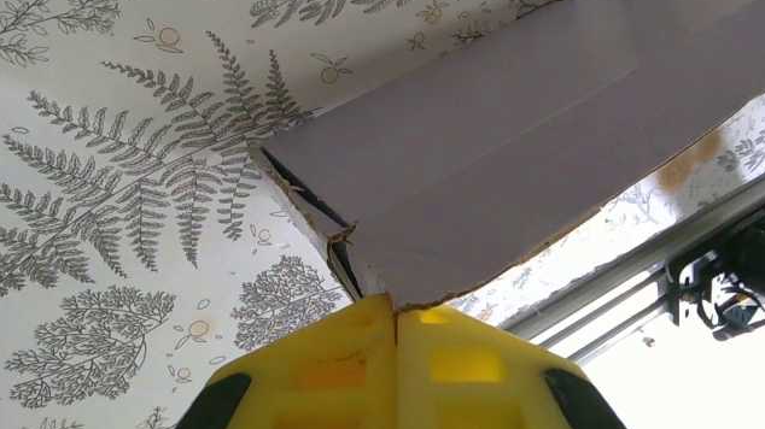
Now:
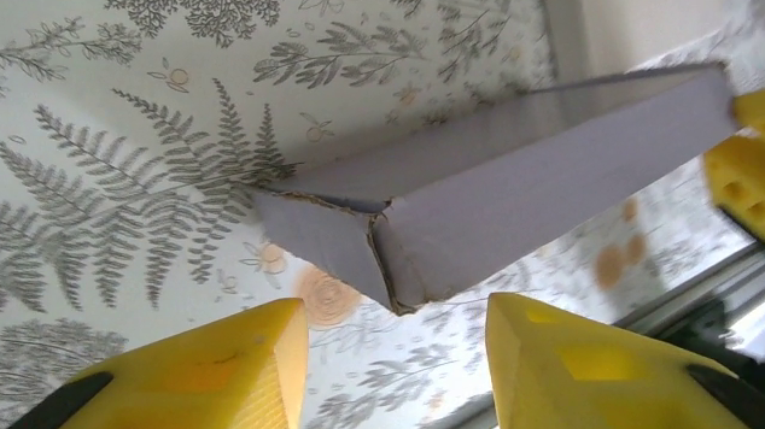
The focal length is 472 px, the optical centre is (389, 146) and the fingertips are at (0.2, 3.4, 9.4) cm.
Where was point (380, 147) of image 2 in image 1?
[405, 79]
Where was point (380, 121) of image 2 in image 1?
[403, 48]
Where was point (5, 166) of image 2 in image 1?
[17, 158]
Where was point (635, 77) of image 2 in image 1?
out of view
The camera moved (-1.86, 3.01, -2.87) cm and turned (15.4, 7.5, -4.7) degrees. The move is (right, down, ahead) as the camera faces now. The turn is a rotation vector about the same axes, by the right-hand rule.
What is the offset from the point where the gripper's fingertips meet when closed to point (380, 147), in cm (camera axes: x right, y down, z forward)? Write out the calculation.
In image 1: (405, 79)
Lens distortion: small
With the camera's turn undone = (405, 79) rotated by (-15.4, -7.5, 4.7) degrees = (343, 206)
Disparity in y = 206 - 147 = 59 px
Pixels from centre = 206 - 146 = 60 px
Depth = (focal length × move down - pixels from centre × move ahead) / disparity = (472 × 3.01 - 60 × (-2.87)) / 59 = (1420.72 - (-172.2)) / 59 = 1592.92 / 59 = 27.0 cm
Right of the camera = (x - centre x) × depth / focal length = (380 - 389) × 27.0 / 472 = -0.5 cm
Down from the camera = (y - centre y) × depth / focal length = (147 - 146) × 27.0 / 472 = 0.1 cm
Offset = (right, down, depth) - fingertips = (-0.5, 0.1, 27.0) - (0.2, 3.4, 9.4) = (-0.7, -3.3, 17.6) cm
If I closed now, would that point be between the fingertips? no
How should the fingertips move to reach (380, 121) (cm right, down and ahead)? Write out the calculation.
In image 1: (403, 48)
Lens distortion: small
With the camera's turn undone = (403, 48) rotated by (-15.4, -7.5, 4.7) degrees = (344, 175)
Disparity in y = 175 - 121 = 54 px
Pixels from centre = 175 - 146 = 29 px
Depth = (focal length × move down - pixels from centre × move ahead) / disparity = (472 × 3.01 - 29 × (-2.87)) / 54 = (1420.72 - (-83.23)) / 54 = 1503.95 / 54 = 27.9 cm
Right of the camera = (x - centre x) × depth / focal length = (380 - 389) × 27.9 / 472 = -0.5 cm
Down from the camera = (y - centre y) × depth / focal length = (121 - 146) × 27.9 / 472 = -1.5 cm
Offset = (right, down, depth) - fingertips = (-0.5, -1.5, 27.9) - (0.2, 3.4, 9.4) = (-0.7, -4.9, 18.5) cm
If I closed now, would that point be between the fingertips? no
